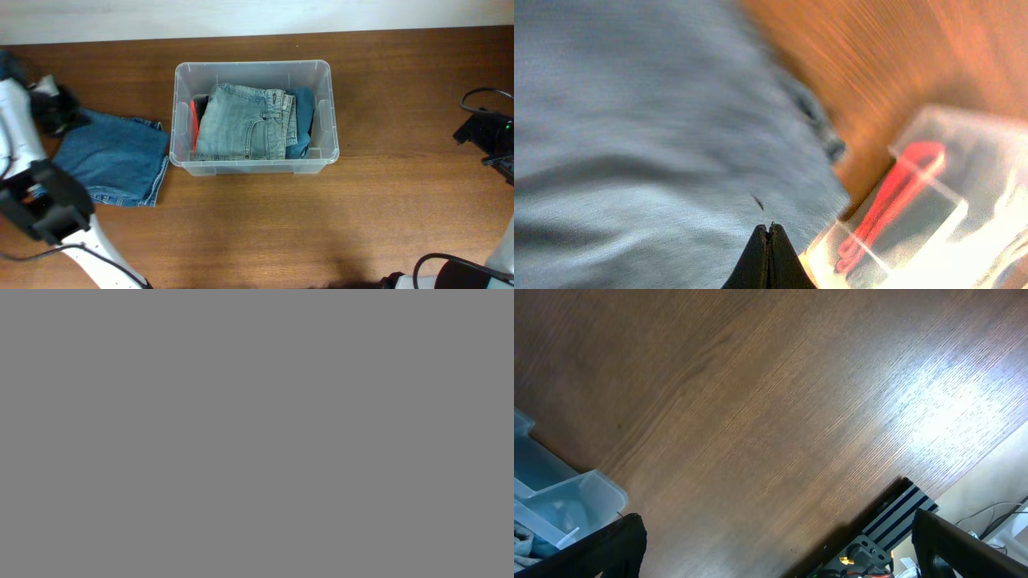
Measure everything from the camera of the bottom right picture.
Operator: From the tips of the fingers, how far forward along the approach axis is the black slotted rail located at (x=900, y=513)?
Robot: It's 22.4cm.
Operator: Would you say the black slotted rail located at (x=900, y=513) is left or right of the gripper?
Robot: Right, no doubt.
